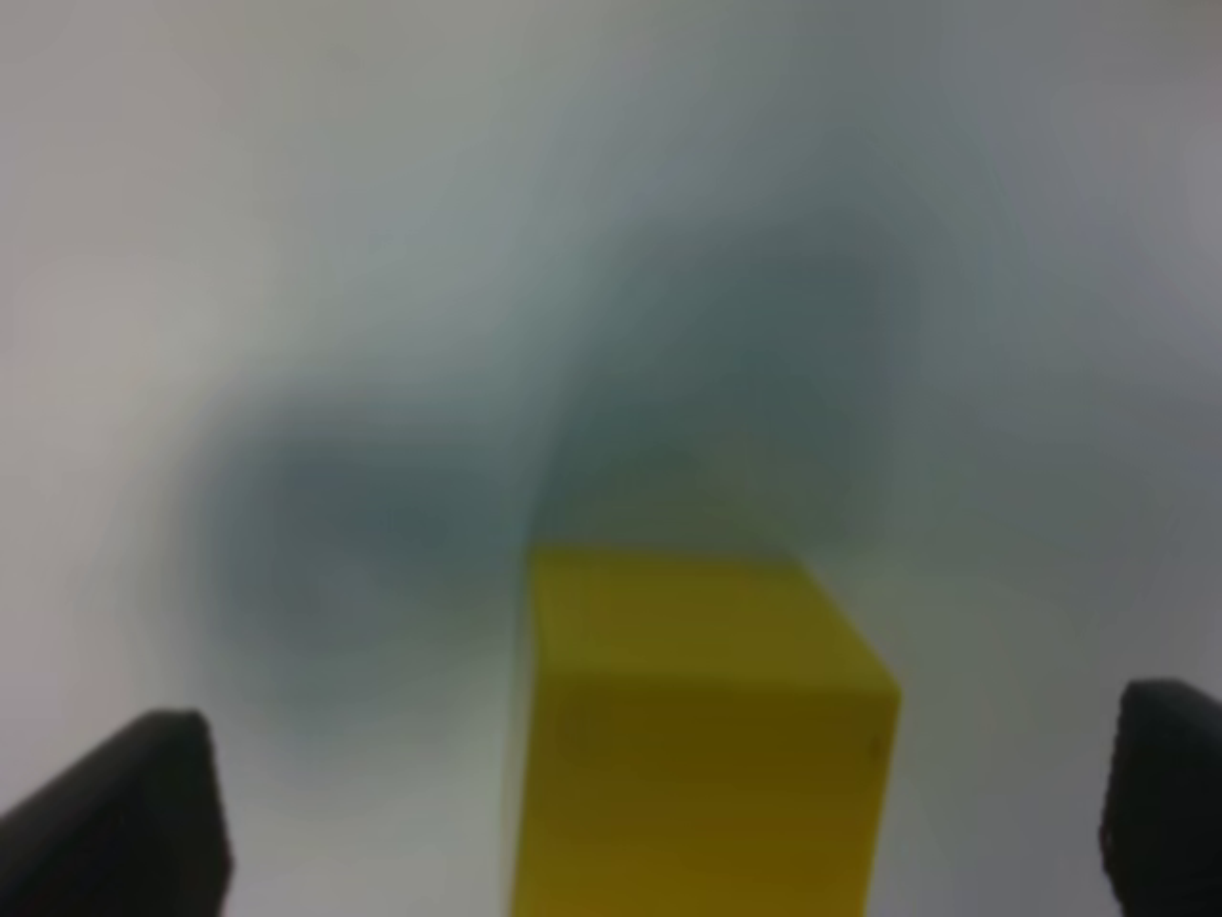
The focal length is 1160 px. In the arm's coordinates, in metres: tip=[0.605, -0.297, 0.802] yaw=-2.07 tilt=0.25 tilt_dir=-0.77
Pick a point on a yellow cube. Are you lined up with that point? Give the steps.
Yellow cube: pixel (699, 736)
Spot straight below the gripper: (639, 749)
Gap right in the picture ≈ 0.006 m
Gap up in the picture ≈ 0.003 m
Picture right, in the arm's axes = (cos(yaw), sin(yaw)) = (cos(-2.07), sin(-2.07)) = (-0.479, -0.878)
Picture up, in the arm's axes = (-sin(yaw), cos(yaw)) = (0.878, -0.479)
Move = gap right × picture right + gap up × picture up = 0.006 × (-0.479, -0.878) + 0.003 × (0.878, -0.479) = (0.000, -0.007) m
New position = tip + move = (0.605, -0.297) + (0.000, -0.007) = (0.605, -0.304) m
Distance to move = √(0.000² + (-0.007)²) = 0.007 m
Lined up (within 0.02 m)? 0.007 < 0.02, so yes
